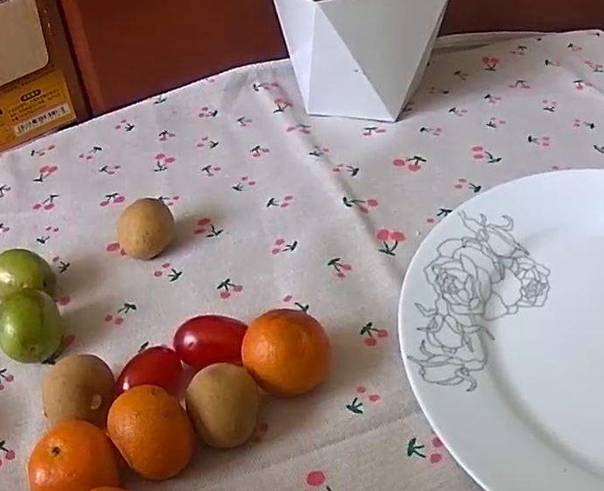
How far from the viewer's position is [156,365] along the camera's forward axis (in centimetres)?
23.0

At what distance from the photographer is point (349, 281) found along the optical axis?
0.904ft

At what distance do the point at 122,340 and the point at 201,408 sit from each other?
72 millimetres

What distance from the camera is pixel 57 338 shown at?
0.255 meters

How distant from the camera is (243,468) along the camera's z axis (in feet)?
0.686

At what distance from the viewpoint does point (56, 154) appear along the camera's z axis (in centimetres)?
39.7

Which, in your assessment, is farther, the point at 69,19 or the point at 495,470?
the point at 69,19

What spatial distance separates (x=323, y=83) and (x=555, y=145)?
0.454 ft

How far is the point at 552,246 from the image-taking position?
0.892 feet

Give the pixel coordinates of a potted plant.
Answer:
[359,39]

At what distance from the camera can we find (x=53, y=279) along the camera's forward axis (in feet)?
0.931

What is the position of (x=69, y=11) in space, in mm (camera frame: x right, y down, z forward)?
(-150, -155, 381)

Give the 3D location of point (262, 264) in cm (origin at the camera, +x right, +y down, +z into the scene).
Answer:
(-1.8, 0.8, 29.1)

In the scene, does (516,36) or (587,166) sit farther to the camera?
(516,36)

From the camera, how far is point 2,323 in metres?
0.246

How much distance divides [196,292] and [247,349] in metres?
0.065

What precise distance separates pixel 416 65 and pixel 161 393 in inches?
9.89

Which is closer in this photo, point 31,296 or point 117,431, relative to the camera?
point 117,431
